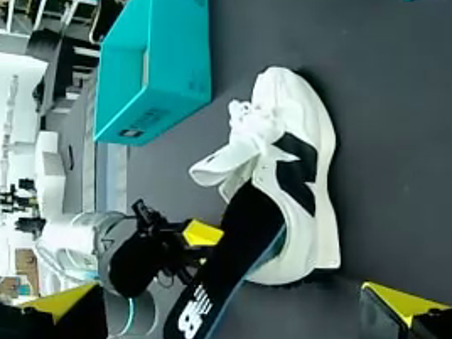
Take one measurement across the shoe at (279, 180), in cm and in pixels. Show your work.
Real size ≈ 23.9 cm
Endpoints: (237, 103), (327, 267)
Apparent size = √((327 - 237)² + (267 - 103)²) = 187 px
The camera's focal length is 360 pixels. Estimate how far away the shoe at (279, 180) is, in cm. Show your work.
Depth = focal length × real size / apparent size = 360 × 23.9 / 187 = 46.0 cm
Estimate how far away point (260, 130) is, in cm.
42.7
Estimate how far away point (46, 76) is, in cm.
367.4
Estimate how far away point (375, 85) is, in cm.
39.6
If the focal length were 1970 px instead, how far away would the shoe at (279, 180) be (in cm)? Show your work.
Depth = focal length × real size / apparent size = 1970 × 23.9 / 187 = 251.8 cm
